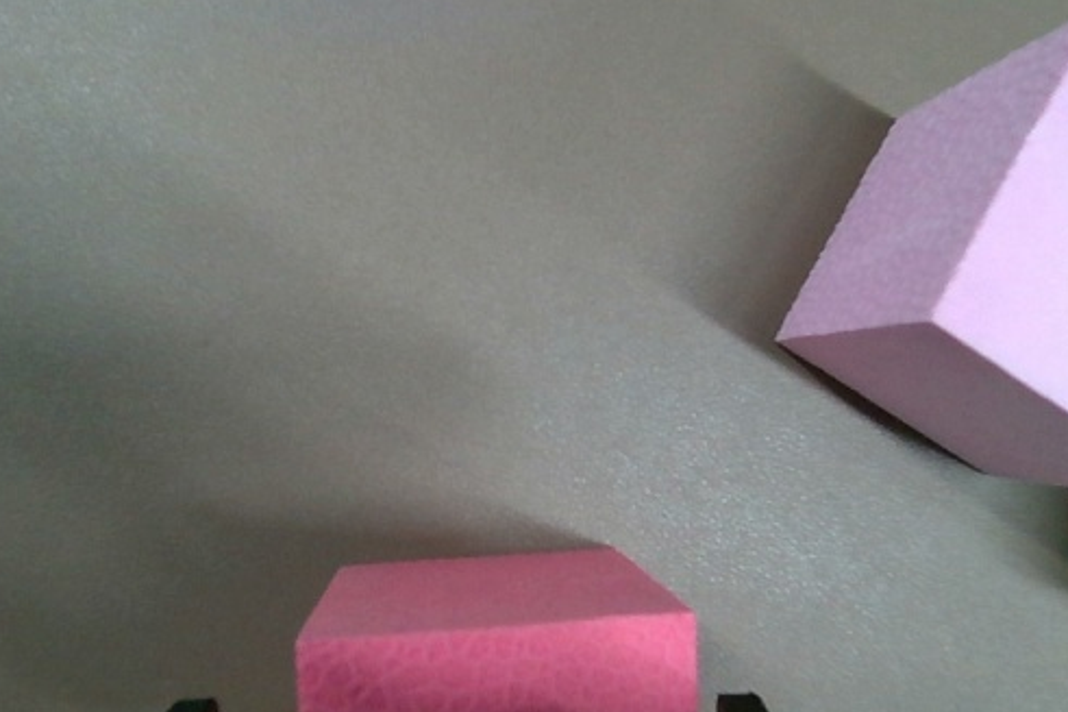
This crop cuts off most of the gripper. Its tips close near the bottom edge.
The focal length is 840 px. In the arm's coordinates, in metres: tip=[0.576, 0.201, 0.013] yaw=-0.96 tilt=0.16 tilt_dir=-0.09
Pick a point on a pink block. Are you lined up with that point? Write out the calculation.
Pink block: pixel (501, 704)
Going straight down, the gripper lands at: (471, 708)
Error right in the picture ≈ 0.003 m
Error up in the picture ≈ 0.015 m
Picture right, in the arm's axes = (cos(yaw), sin(yaw)) = (cos(-0.96), sin(-0.96)) = (0.574, -0.819)
Picture up, in the arm's axes = (-sin(yaw), cos(yaw)) = (0.819, 0.574)
Move = error right × picture right + error up × picture up = 0.003 × (0.574, -0.819) + 0.015 × (0.819, 0.574) = (0.014, 0.006) m
Goal = tip + move = (0.576, 0.201) + (0.014, 0.006) = (0.590, 0.207) m
Distance to move = √(0.014² + 0.006²) = 0.015 m
Lined up (within 0.02 m)? 0.015 < 0.02, so yes
